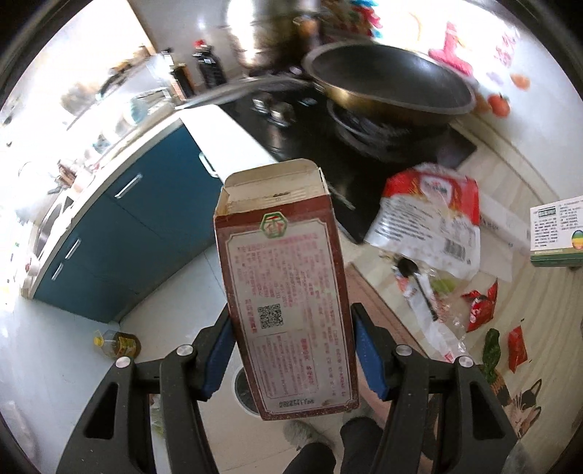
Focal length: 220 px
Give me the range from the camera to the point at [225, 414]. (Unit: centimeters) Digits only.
87.9
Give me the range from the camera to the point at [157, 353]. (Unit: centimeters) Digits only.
108.5
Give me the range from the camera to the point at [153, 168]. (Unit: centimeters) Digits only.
71.3
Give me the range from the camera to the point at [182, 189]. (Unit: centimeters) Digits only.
88.0
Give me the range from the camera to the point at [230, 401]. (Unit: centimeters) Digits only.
90.9
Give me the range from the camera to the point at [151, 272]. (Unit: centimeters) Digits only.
113.0
